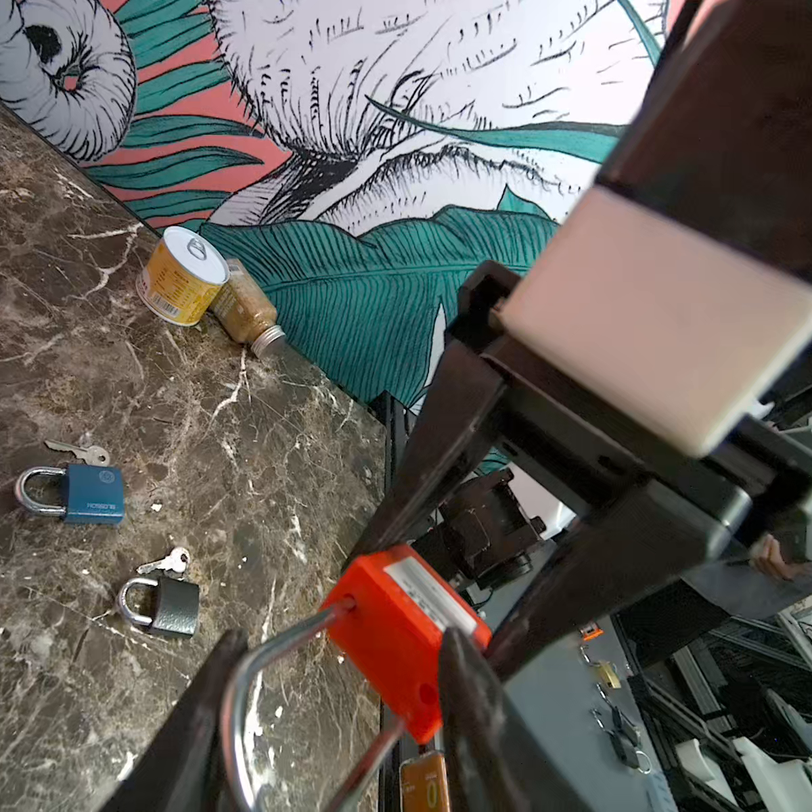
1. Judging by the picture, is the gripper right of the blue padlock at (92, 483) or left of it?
Right
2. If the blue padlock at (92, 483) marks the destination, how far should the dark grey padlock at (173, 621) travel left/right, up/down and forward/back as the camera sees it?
Left: 59 mm; up: 78 mm; forward: 16 mm
